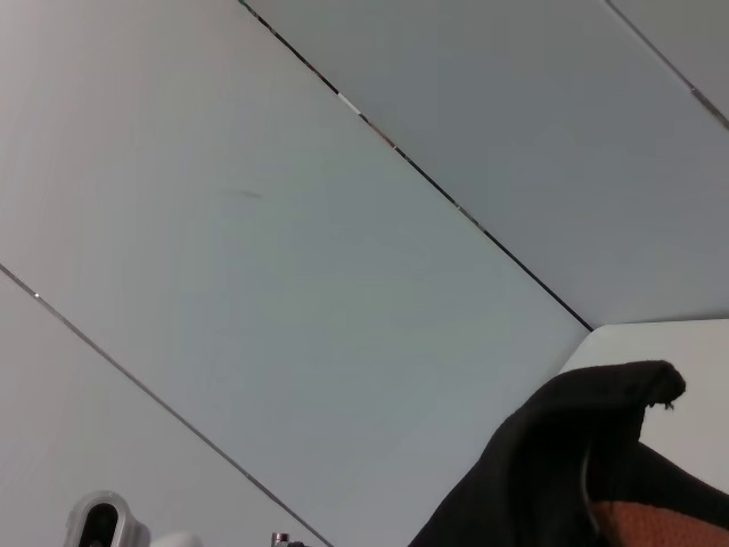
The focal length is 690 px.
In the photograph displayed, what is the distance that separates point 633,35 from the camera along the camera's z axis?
0.500m

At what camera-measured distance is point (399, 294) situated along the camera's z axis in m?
0.864

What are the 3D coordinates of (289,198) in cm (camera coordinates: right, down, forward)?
(-10.0, -9.3, 84.3)

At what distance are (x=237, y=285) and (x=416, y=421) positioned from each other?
27.5cm

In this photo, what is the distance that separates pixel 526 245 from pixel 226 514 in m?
0.475

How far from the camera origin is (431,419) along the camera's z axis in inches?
33.79

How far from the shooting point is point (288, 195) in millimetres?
843

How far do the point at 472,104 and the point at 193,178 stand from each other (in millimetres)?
340

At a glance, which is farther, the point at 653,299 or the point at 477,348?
the point at 477,348

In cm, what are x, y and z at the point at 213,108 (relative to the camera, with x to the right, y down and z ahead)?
(-19.0, -20.0, 83.3)

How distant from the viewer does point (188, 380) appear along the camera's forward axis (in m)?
0.793

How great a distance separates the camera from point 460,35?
2.061 feet

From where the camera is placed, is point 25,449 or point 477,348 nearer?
point 25,449

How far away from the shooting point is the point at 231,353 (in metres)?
0.807

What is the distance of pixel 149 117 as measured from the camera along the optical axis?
814mm

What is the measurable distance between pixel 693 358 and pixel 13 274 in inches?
28.19

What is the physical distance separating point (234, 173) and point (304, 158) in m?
0.088

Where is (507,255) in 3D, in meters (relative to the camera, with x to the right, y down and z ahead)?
(0.178, -0.025, 0.905)

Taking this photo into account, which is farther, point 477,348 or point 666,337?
point 477,348

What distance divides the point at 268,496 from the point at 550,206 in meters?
0.458

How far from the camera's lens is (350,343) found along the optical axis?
0.843 meters
